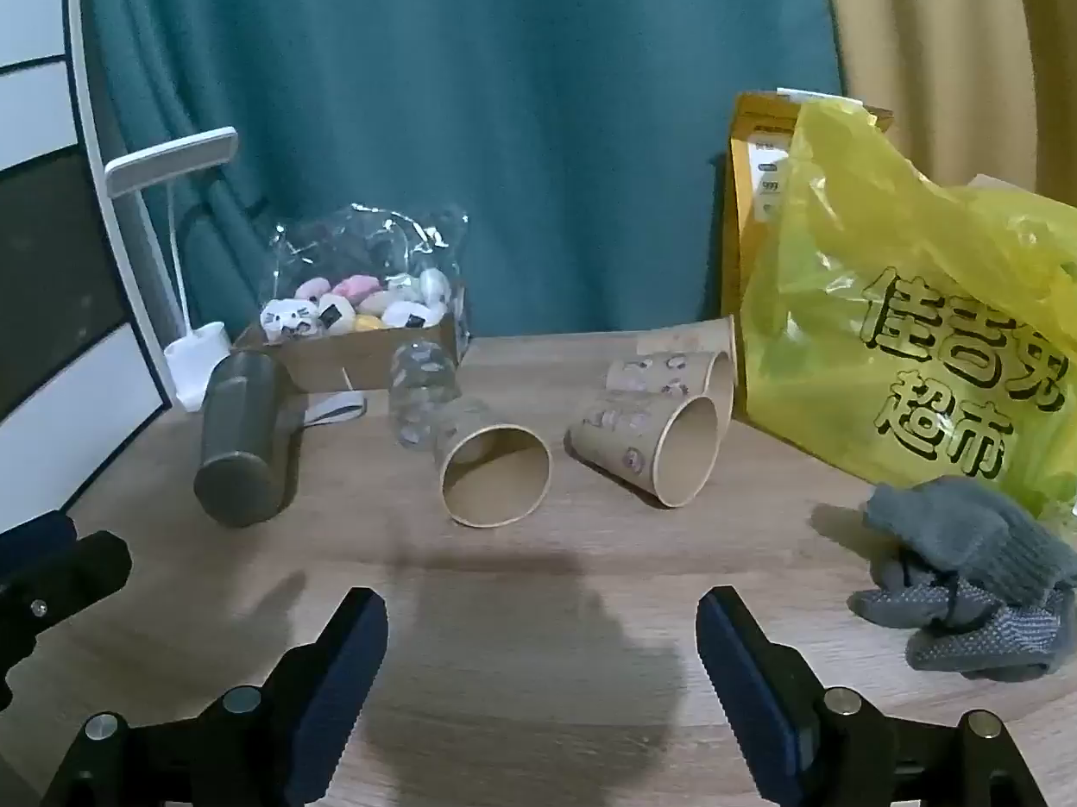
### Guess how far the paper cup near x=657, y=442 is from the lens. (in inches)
11.8 in

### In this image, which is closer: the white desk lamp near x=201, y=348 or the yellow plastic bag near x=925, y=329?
The yellow plastic bag

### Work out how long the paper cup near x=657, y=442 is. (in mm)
93 mm

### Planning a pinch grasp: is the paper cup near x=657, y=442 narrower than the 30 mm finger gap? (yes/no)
No

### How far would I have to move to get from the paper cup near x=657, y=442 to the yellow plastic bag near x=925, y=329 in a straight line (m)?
0.206 m

